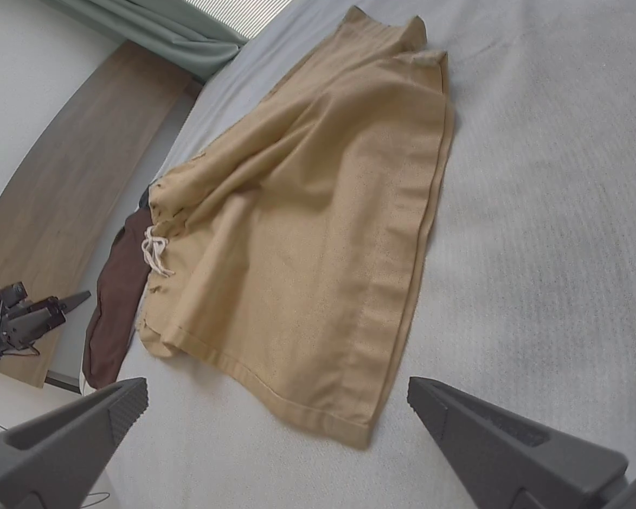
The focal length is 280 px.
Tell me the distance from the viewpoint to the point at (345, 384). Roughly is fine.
Approximately 13 centimetres
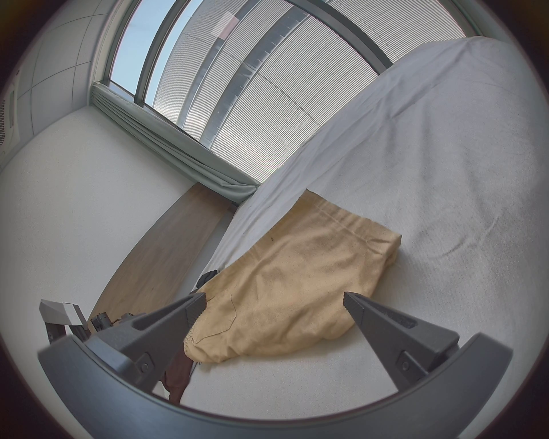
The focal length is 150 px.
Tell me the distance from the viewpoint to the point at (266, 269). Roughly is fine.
Approximately 26 centimetres
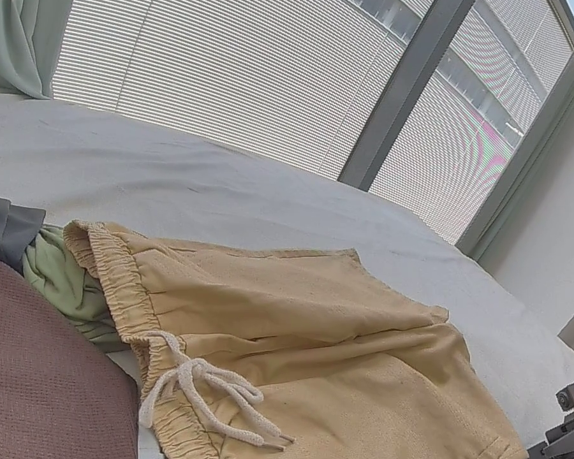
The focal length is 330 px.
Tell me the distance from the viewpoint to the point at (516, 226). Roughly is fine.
Approximately 181 centimetres
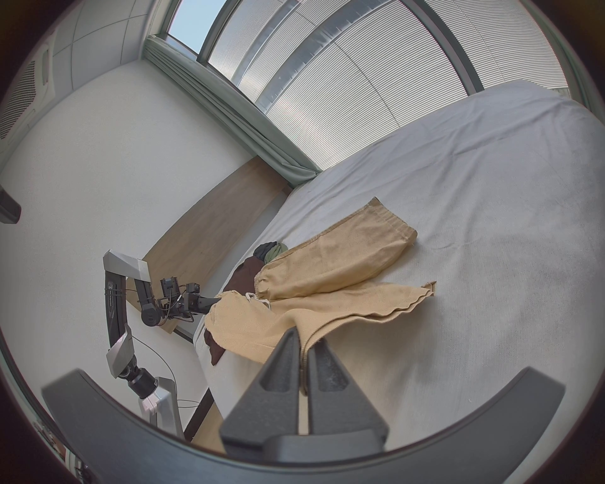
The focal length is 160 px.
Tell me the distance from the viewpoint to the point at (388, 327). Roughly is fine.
Approximately 20 centimetres
